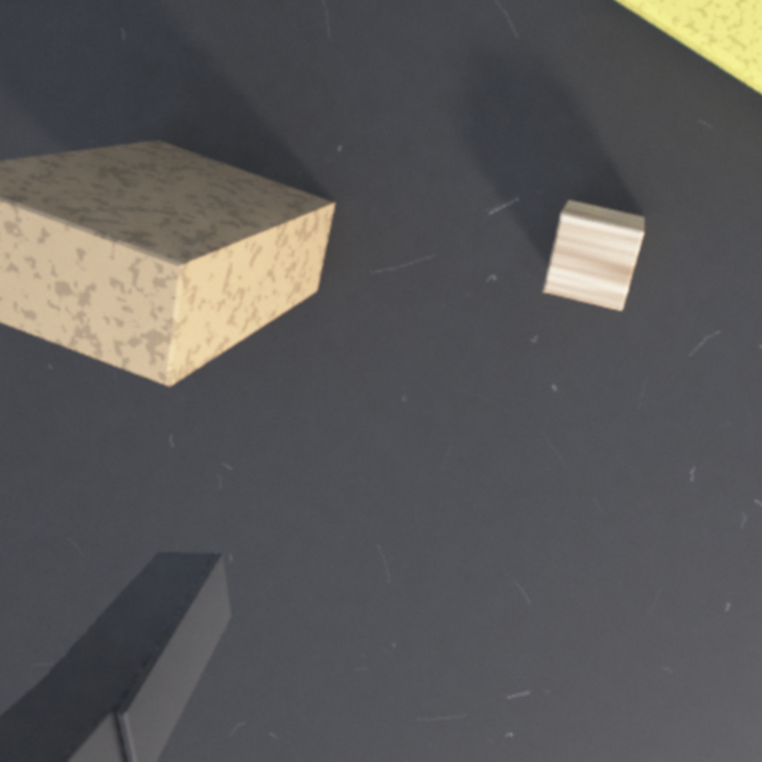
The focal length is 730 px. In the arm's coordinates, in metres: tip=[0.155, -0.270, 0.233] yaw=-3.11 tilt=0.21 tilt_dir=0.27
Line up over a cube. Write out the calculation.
Cube: at (594, 255)
Spot straight below the gripper: (590, 290)
Error right in the image: about 0.001 m
Error up in the image: about 0.011 m
Image right, in the arm's axes = (cos(yaw), sin(yaw)) = (cos(-3.11), sin(-3.11)) = (-1.000, -0.032)
Image up, in the arm's axes = (-sin(yaw), cos(yaw)) = (0.032, -1.000)
Move = error right * image right + error up * image up = 0.001 * (-1.000, -0.032) + 0.011 * (0.032, -1.000) = (-0.001, -0.011) m
Goal = tip + move = (0.155, -0.270) + (-0.001, -0.011) = (0.154, -0.281) m
Length of the move = sqrt((-0.001)^2 + (-0.011)^2) = 0.011 m
Lined up before the move (within 0.02 m)? 0.011 < 0.02, so yes
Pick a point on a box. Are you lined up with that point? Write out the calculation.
Box: at (142, 252)
Spot straight below the gripper: (590, 290)
Error right in the image: about -0.101 m
Error up in the image: about 0.022 m
Image right, in the arm's axes = (cos(yaw), sin(yaw)) = (cos(-3.11), sin(-3.11)) = (-1.000, -0.032)
Image up, in the arm's axes = (-sin(yaw), cos(yaw)) = (0.032, -1.000)
Move = error right * image right + error up * image up = -0.101 * (-1.000, -0.032) + 0.022 * (0.032, -1.000) = (0.102, -0.019) m
Goal = tip + move = (0.155, -0.270) + (0.102, -0.019) = (0.257, -0.289) m
Length of the move = sqrt(0.102^2 + (-0.019)^2) = 0.104 m
Lined up (within 0.02 m)? 0.104 >= 0.02, so no
